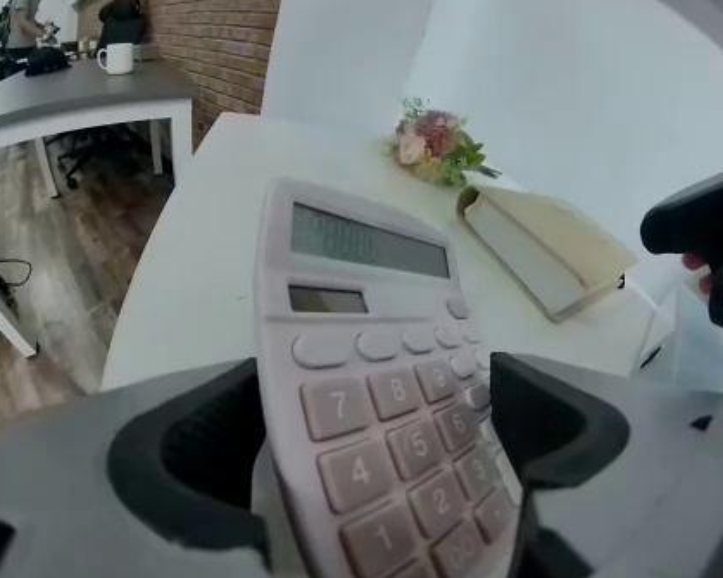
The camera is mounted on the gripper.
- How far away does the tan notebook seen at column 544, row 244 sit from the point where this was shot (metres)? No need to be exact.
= 0.18
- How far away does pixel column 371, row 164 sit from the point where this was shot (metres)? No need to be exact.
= 0.32
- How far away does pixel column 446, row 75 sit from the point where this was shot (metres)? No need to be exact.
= 0.47
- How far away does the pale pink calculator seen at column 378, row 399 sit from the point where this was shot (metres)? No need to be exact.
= 0.08
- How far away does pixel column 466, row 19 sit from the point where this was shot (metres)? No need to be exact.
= 0.37
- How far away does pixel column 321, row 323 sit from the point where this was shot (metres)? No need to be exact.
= 0.08
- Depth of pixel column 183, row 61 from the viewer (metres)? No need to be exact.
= 0.88
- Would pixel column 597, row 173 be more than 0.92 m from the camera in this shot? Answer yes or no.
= no
